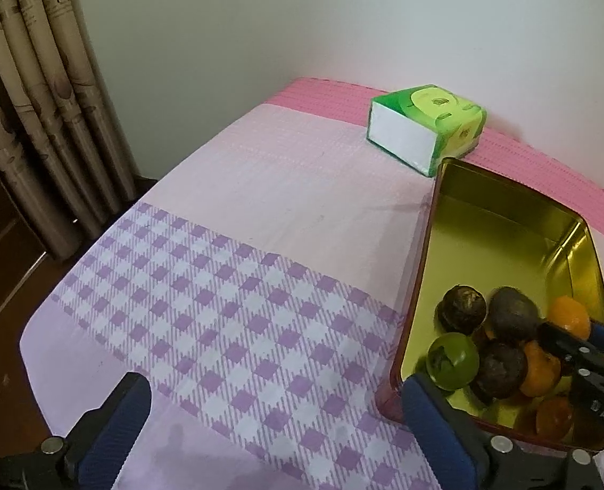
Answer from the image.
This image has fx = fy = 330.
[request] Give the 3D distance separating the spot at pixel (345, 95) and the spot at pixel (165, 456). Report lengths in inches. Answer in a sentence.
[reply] In the real scene, the spot at pixel (345, 95) and the spot at pixel (165, 456) are separated by 20 inches, point to point.
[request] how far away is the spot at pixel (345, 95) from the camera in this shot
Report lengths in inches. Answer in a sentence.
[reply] The spot at pixel (345, 95) sits 19 inches from the camera.
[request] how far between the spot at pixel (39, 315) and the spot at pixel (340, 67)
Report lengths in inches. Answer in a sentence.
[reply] Taking depth into account, the spot at pixel (39, 315) and the spot at pixel (340, 67) are 22 inches apart.
